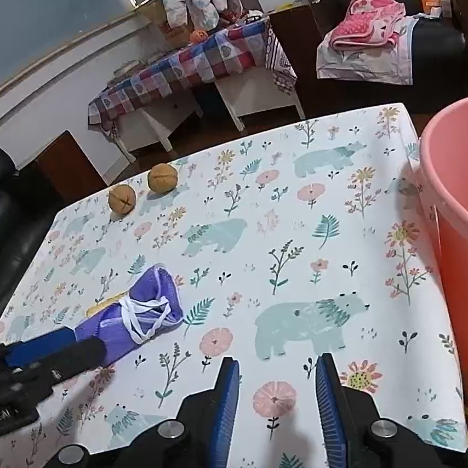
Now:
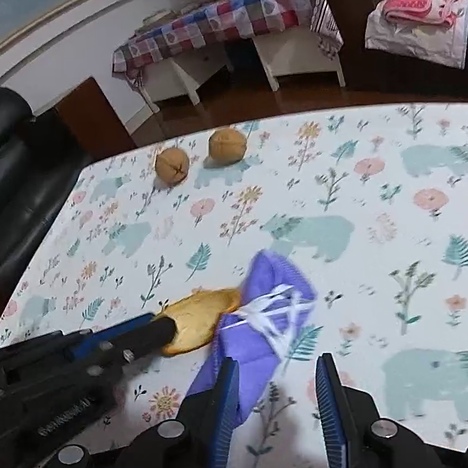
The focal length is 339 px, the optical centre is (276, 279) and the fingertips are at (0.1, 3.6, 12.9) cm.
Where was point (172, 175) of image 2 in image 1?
[122, 207]
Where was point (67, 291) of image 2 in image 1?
[43, 306]
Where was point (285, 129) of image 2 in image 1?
[207, 158]
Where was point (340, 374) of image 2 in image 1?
[223, 330]
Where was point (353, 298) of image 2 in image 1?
[238, 275]
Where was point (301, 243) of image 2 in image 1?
[207, 243]
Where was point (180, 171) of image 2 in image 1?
[127, 203]
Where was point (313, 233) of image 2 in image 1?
[216, 234]
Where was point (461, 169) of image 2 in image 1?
[341, 163]
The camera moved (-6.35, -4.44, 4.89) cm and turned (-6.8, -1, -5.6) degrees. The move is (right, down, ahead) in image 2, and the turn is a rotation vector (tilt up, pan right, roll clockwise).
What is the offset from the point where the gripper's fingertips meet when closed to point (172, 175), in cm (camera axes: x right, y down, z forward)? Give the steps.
Same point in image 1: (122, 207)
Lens distortion: too large to triangulate
Depth by eye ~ 29.5 cm
Right of the camera ~ -9.6 cm
Down from the camera ~ -9.7 cm
From the fingertips = (right, down, depth) - fingertips = (-9.6, -9.7, 29.5) - (0.1, 3.6, 12.9) = (-9.7, -13.3, 16.6) cm
Would the fingertips close on that exact spot? no
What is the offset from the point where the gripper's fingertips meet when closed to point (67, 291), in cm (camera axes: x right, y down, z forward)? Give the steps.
Same point in image 1: (43, 306)
Lens distortion: large, but it has little effect on this depth
With the camera's turn undone = (43, 306) rotated by (6.8, 1, 5.6) degrees = (52, 243)
Shift in y = 243 - 291 = -48 px
Pixels from centre = 243 - 279 = -36 px
Depth = (focal length * move down - pixels from centre * move ahead) / shift = (339 * (-4.44) - (-36) * 4.89) / (-48) = (-1505.16 - (-176.04)) / (-48) = -1329.12 / (-48) = 27.7 cm
Right of the camera ~ -19.8 cm
Down from the camera ~ 1.1 cm
From the fingertips = (right, down, depth) - fingertips = (-19.8, 1.1, 27.7) - (0.1, 3.6, 12.9) = (-19.9, -2.5, 14.8) cm
Would the fingertips close on that exact spot? no
